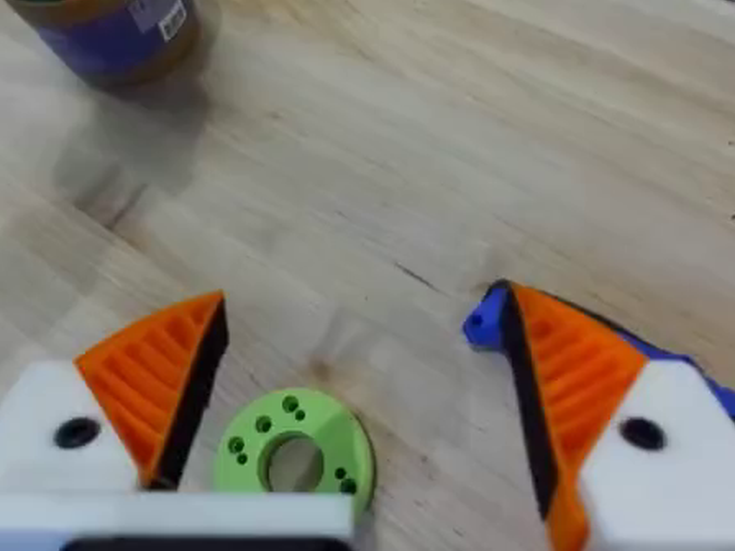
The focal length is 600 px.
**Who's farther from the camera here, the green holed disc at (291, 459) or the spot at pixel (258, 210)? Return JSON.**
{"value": "spot at pixel (258, 210)"}

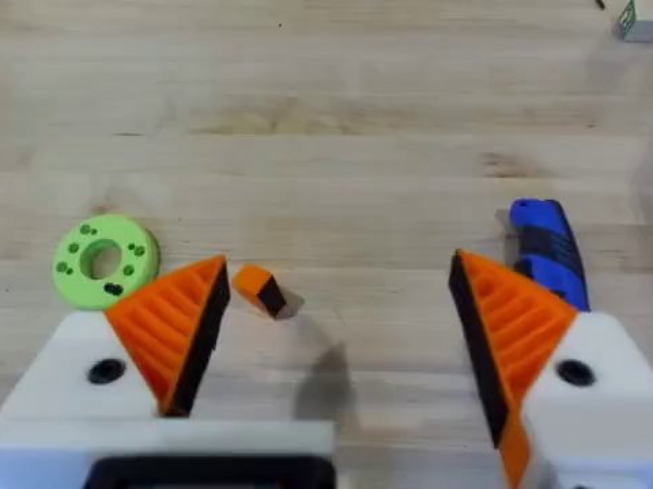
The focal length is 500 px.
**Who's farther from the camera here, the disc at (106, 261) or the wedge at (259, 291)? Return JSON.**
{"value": "disc"}

